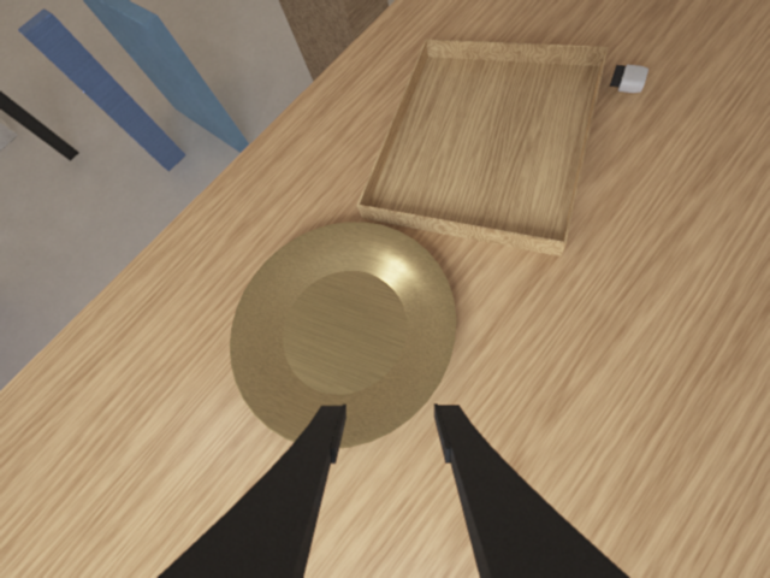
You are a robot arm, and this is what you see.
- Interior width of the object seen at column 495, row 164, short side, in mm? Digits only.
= 194
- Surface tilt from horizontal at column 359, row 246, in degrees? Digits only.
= 24
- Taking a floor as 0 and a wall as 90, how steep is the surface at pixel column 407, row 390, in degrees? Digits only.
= 24
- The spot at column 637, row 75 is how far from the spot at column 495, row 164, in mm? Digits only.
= 166
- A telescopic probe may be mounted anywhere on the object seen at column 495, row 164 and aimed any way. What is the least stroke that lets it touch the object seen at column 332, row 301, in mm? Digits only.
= 15
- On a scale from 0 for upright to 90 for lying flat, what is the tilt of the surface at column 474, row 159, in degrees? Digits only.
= 90
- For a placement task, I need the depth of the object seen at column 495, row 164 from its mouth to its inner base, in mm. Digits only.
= 22
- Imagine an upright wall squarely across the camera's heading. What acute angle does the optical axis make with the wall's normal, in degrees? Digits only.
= 64
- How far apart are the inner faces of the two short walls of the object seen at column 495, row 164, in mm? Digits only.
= 233
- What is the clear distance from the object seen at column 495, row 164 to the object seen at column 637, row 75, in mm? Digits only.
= 11
